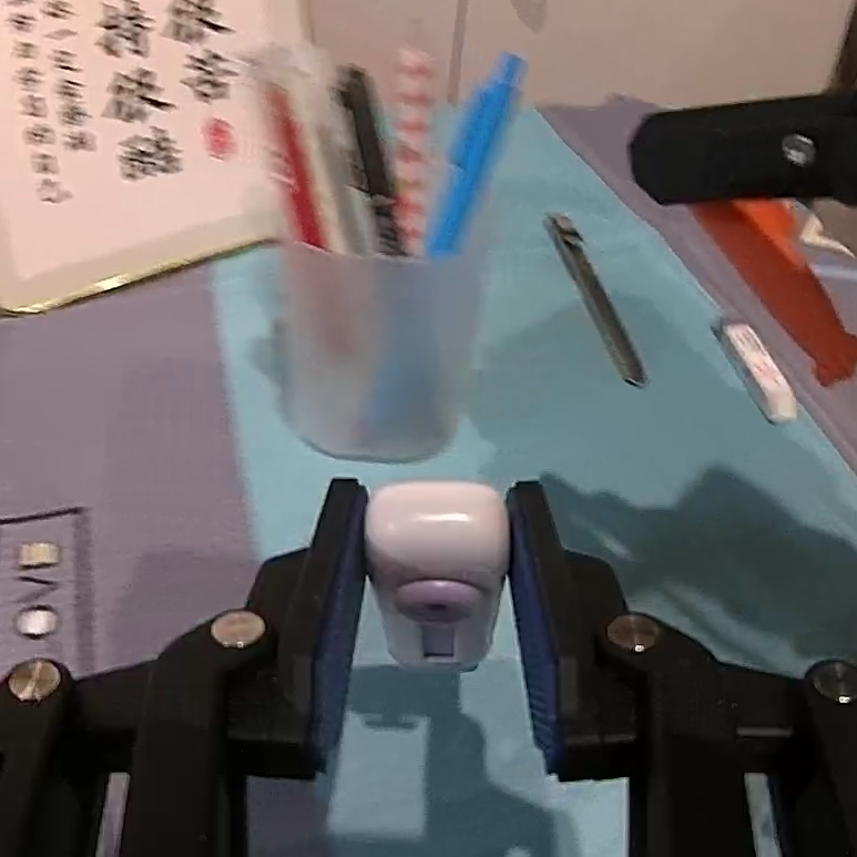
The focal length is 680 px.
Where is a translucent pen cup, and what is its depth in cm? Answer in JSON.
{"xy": [376, 334], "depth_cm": 20.2}
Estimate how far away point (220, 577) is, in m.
0.21
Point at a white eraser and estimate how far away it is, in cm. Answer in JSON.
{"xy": [771, 389], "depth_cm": 28.9}
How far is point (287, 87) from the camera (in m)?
0.20
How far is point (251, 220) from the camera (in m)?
0.33
